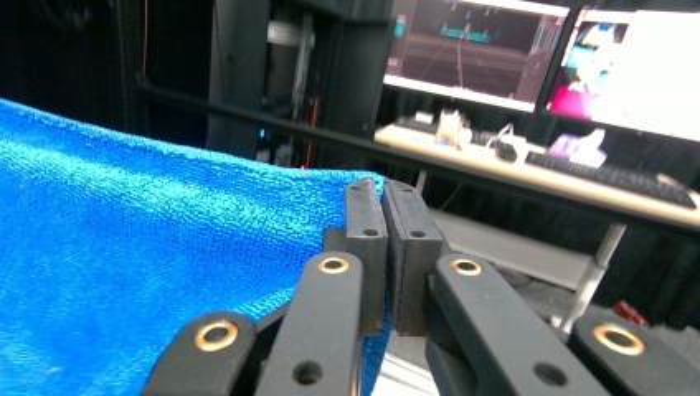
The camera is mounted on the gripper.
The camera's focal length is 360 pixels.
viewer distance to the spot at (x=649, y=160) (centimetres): 132.8
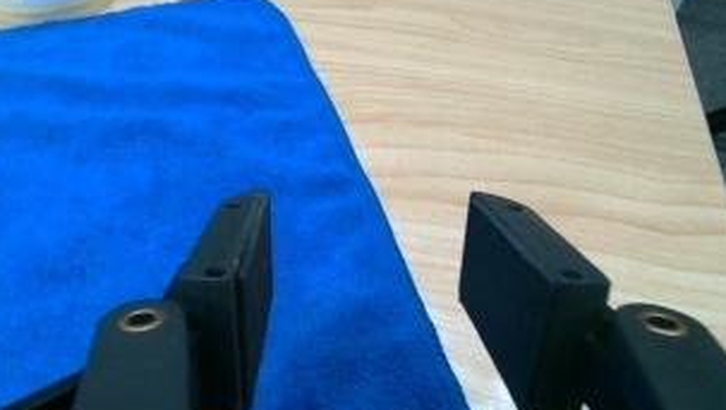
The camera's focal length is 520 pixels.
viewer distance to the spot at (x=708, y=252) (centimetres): 18.7
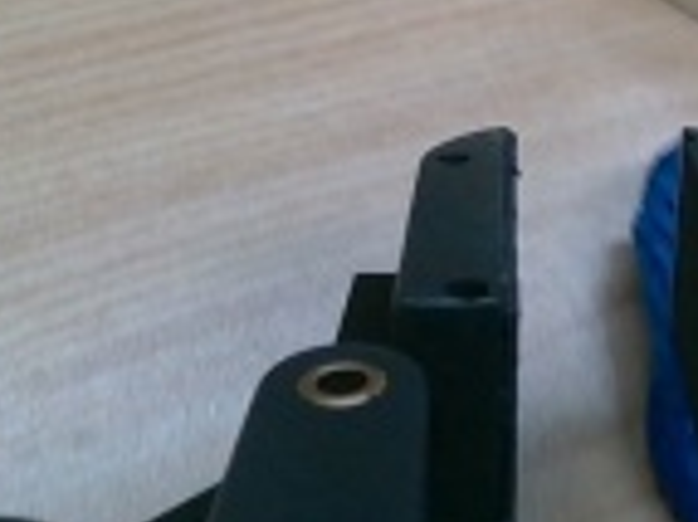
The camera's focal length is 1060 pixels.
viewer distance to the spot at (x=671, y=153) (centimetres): 13.7
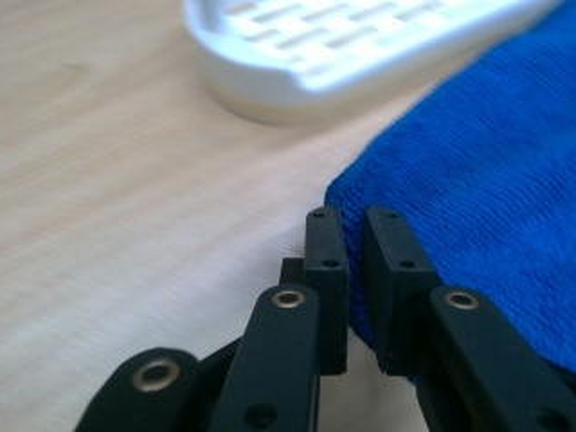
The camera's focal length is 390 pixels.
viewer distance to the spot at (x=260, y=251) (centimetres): 11.8
